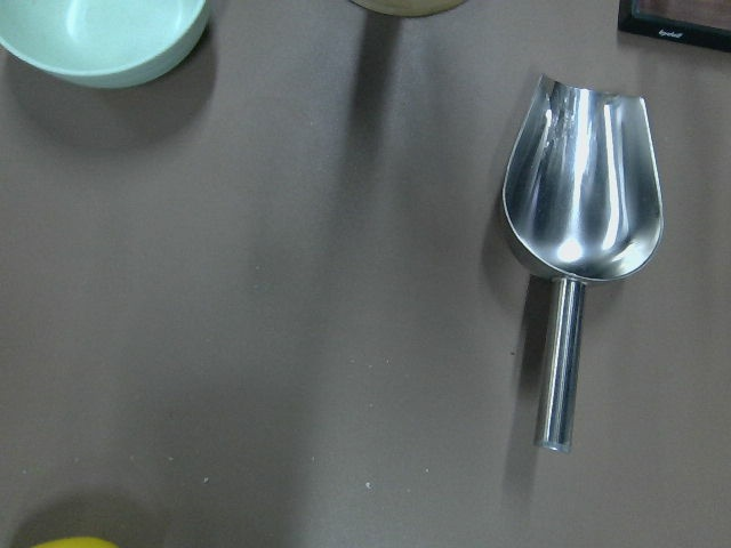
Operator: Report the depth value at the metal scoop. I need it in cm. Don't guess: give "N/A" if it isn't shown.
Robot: Roughly 33.0 centimetres
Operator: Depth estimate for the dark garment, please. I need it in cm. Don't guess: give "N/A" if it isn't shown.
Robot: N/A
